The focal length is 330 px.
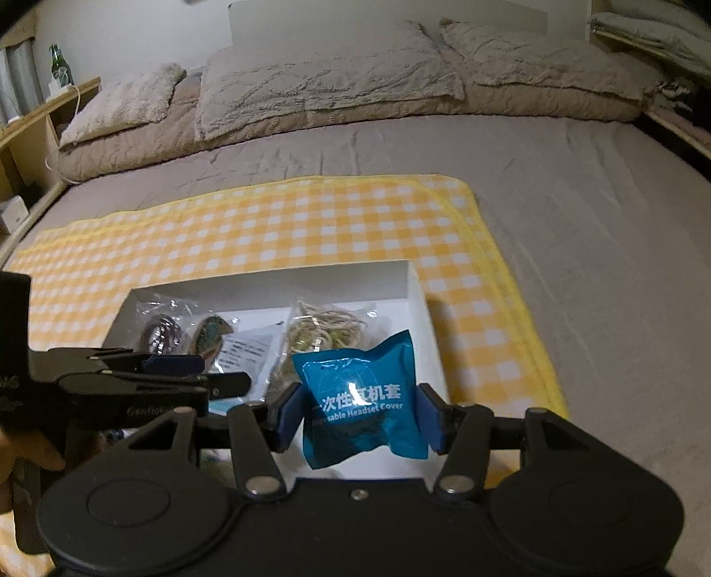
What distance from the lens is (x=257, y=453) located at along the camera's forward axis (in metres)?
0.066

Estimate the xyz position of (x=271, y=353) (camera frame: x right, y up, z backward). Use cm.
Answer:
(-7.7, -3.8, -27.3)

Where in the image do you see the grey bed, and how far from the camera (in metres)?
(578, 222), 0.411 metres

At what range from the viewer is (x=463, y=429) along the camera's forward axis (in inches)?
3.09

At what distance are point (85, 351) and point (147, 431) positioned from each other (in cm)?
19.0

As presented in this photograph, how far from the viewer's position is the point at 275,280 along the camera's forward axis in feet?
1.031

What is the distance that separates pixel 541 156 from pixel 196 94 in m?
0.895

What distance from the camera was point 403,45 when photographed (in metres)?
0.681

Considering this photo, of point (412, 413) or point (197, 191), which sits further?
point (197, 191)

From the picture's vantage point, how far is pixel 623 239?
1.247 ft

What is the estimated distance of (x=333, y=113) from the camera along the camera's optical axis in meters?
0.699

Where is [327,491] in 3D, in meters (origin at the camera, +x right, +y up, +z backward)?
(-0.006, -0.034, -0.055)

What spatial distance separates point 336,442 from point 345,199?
40.8 centimetres

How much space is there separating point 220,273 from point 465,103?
732 mm

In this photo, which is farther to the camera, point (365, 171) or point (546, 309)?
point (365, 171)

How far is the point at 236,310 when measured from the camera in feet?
1.095

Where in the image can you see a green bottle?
(58,67)

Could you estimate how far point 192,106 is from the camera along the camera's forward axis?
68.6 cm

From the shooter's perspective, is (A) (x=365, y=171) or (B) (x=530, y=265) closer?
(B) (x=530, y=265)

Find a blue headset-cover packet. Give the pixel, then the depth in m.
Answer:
(362, 395), 0.120 m
